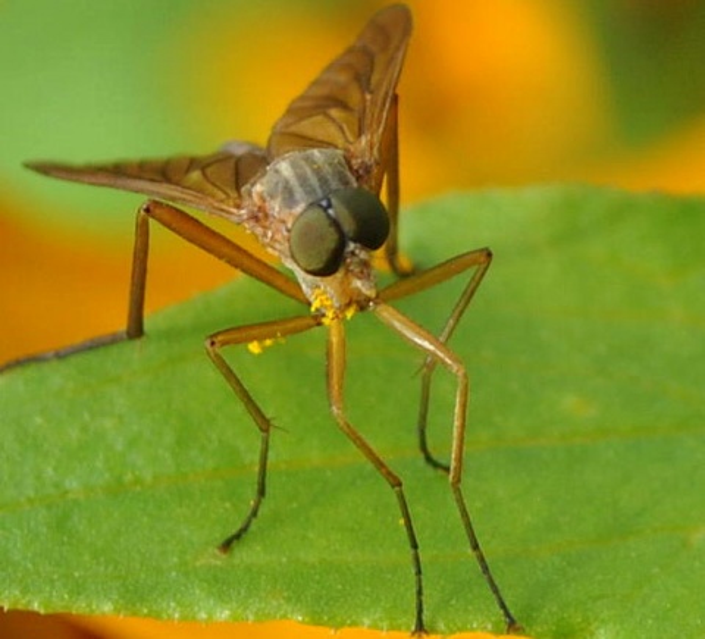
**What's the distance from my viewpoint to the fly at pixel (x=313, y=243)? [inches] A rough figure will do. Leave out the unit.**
2

